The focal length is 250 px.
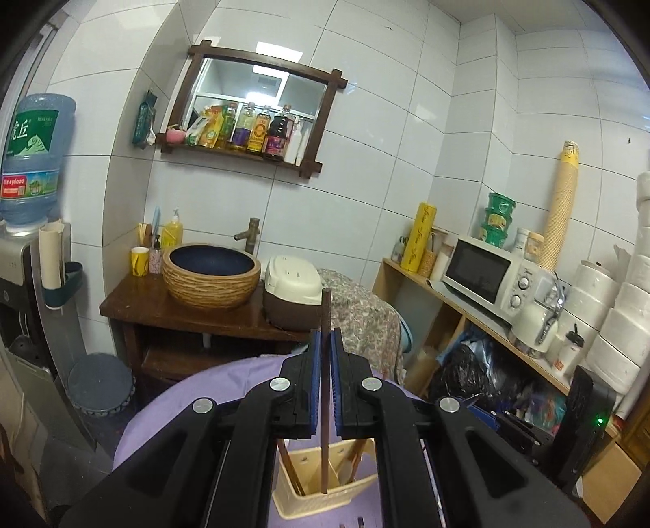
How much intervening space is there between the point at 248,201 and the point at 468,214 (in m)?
1.070

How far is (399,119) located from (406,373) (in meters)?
1.413

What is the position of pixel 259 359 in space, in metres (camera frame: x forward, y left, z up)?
(0.603, 0.172, -0.223)

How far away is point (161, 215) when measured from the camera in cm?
95.0

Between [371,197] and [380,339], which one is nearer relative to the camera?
[380,339]

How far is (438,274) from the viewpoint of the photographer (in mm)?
1138

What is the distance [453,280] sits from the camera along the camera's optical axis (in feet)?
3.421

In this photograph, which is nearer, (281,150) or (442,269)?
(281,150)

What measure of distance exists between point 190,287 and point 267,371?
0.365 metres

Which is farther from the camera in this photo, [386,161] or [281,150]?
[386,161]

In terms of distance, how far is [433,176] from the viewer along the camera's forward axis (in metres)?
1.333

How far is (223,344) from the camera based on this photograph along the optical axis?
1025mm

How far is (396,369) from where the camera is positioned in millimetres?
1080

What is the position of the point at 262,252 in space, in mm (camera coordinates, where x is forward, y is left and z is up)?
(1182, 308, 97)

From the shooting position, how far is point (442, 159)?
4.171 feet

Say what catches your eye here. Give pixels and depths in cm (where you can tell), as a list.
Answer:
- white microwave (484,276): 88.2 cm
- cream perforated plastic utensil caddy (321,487)
- dark brown wooden chopstick (325,390)
- woven-look basin (211,274)
- lilac flowered cloth (195,390): 45.5 cm

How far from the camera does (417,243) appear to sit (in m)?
1.199

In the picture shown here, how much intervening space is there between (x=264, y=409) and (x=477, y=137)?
1.477m
